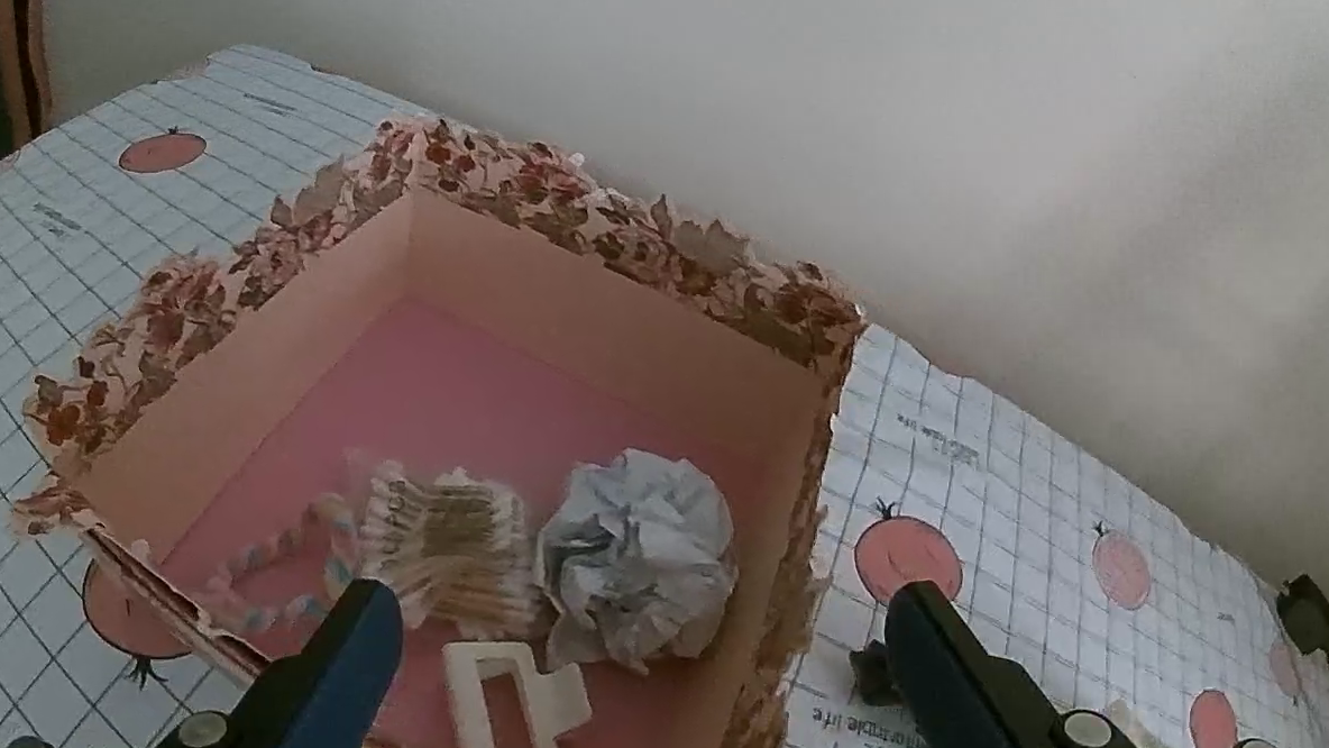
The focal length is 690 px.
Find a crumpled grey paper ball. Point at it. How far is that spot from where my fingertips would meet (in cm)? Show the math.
Where the fingertips would meet: at (637, 582), depth ≈ 13.1 cm
Crumpled grey paper ball: at (635, 549), depth ≈ 24.0 cm
Forward = object depth − fingertip depth = 24.0 − 13.1 = 10.9 cm
Right of the fingertips ≈ -0.1 cm
Down from the fingertips ≈ 1.7 cm
Straight-line distance = √(forward² + right² + down²) = √(10.9² + (-0.1)² + 1.7²) = 11.0 cm
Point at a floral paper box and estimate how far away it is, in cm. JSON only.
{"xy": [786, 304], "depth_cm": 29.5}
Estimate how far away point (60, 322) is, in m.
0.290
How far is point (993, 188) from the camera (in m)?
0.442
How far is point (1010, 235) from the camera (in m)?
0.456
